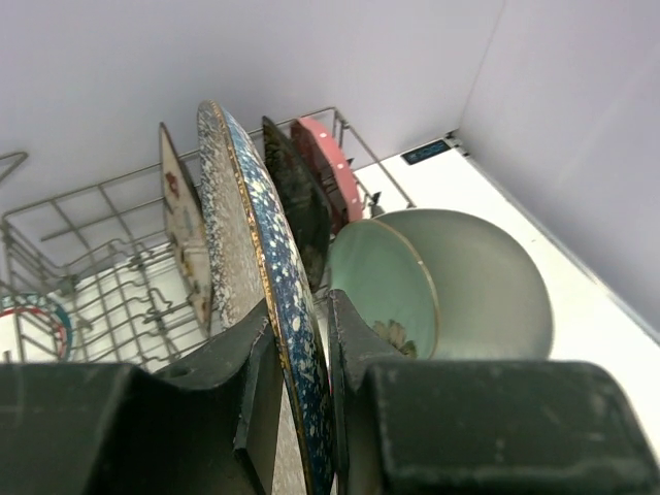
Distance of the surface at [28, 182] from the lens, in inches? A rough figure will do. That's 20in.
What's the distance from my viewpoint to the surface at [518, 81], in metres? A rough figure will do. About 0.69m from the camera.
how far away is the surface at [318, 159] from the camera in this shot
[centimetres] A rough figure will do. Roughly 52cm from the viewpoint.
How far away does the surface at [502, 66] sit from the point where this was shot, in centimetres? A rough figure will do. Approximately 71cm.
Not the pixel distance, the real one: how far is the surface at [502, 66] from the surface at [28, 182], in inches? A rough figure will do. They're about 30in apart.
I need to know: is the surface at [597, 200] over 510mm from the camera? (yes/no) yes
